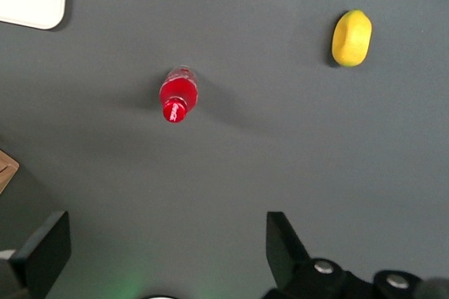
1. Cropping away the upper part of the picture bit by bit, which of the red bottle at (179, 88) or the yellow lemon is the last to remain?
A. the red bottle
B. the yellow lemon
A. the red bottle
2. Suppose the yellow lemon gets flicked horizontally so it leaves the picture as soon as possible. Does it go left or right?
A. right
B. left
A. right
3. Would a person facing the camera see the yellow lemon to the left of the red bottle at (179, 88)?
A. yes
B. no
A. yes
